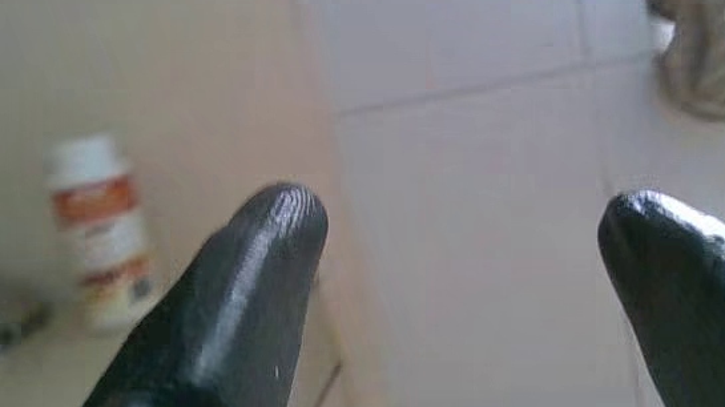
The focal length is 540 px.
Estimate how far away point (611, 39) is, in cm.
40.8
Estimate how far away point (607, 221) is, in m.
0.100
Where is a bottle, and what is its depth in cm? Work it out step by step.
Location: (96, 232)
Endpoints: (80, 137), (126, 325)
Size in the image = √((126 − 80)² + (325 − 137)²) = 194 px
Real size ≈ 14.7 cm
Distance from the camera = focal length × real size ÷ size in the image = 540 × 14.7 ÷ 194 = 40.9 cm
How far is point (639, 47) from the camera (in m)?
0.404
